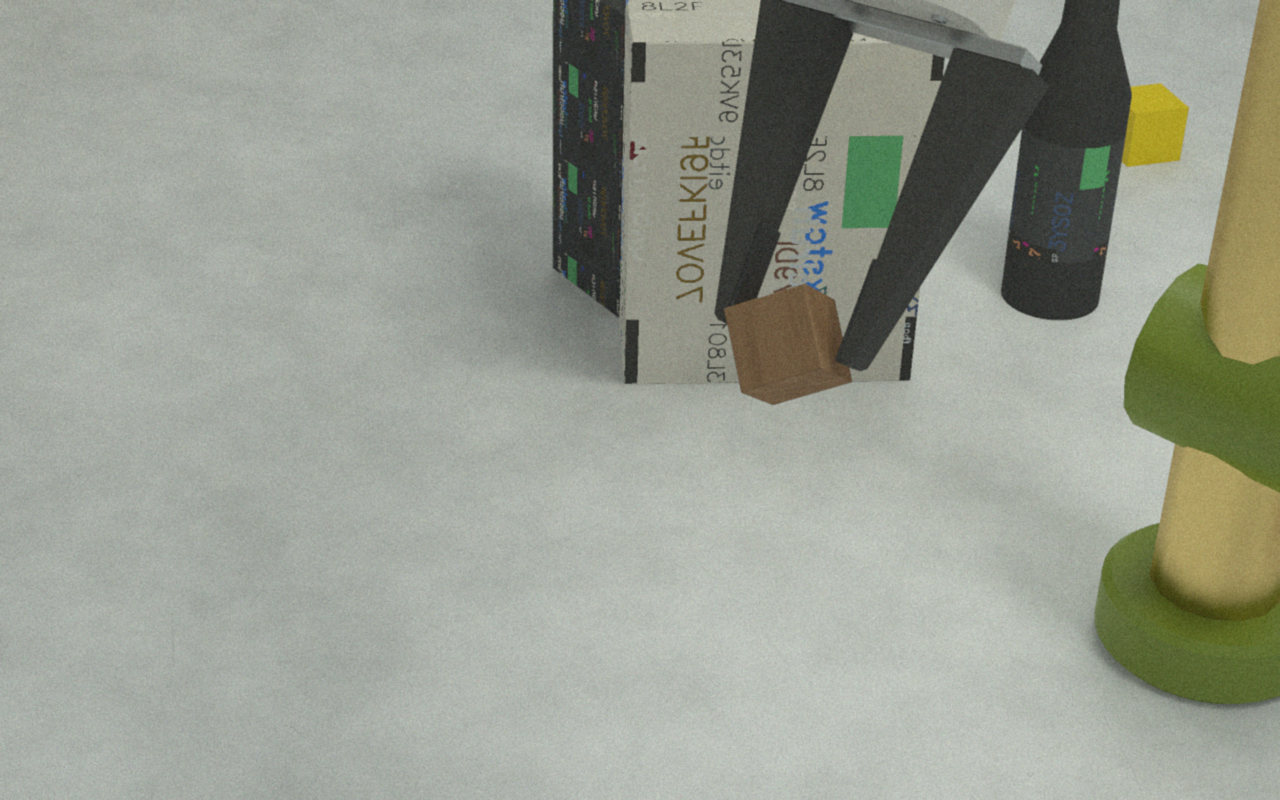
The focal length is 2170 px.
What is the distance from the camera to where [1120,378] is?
1253mm

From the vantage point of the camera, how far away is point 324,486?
1.146 m

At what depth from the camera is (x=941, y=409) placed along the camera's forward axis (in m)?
1.221

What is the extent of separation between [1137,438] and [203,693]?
52.9 cm

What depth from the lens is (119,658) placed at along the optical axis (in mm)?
1025

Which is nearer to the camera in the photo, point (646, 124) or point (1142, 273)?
point (646, 124)

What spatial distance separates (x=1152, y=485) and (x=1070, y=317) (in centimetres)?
17.2

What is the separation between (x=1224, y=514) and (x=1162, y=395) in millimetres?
65

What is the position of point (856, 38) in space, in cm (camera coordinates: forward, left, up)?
(113.1, -11.3, 18.9)

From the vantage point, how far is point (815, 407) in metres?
1.220

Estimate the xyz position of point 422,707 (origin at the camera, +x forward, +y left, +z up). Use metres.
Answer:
(1.001, 0.100, -0.142)

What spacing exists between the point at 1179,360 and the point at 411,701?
381 mm

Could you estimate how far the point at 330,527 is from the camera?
111.5cm

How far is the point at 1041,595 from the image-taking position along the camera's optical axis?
42.56 inches

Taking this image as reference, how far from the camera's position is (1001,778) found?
0.969 m

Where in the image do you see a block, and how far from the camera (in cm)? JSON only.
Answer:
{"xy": [787, 344], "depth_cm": 66.2}

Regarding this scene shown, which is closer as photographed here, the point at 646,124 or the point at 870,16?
the point at 870,16

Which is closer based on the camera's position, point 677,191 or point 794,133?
point 794,133
